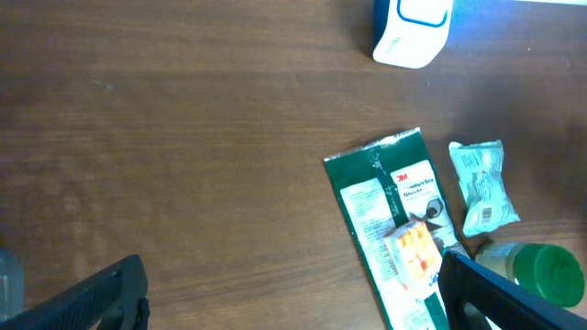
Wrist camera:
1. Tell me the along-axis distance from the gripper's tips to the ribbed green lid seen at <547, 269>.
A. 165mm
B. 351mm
A.
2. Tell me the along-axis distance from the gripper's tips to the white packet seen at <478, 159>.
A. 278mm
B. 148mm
A.
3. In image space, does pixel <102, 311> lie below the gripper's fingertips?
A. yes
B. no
A.
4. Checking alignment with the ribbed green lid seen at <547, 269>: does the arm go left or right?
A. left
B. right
B.
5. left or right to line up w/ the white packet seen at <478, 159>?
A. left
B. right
B.
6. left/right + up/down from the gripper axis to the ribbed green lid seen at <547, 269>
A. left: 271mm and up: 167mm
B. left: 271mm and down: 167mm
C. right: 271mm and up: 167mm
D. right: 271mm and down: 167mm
D.
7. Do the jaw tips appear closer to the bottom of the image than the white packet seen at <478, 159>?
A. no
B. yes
B.
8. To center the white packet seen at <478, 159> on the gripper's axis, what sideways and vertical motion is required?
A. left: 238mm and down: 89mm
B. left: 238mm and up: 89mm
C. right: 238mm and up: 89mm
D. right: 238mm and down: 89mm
D.
